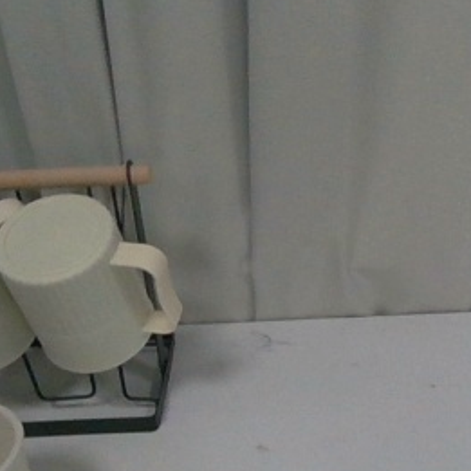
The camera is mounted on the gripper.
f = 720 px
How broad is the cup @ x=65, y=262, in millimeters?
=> roughly 85 mm
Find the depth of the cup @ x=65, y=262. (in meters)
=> roughly 0.424 m
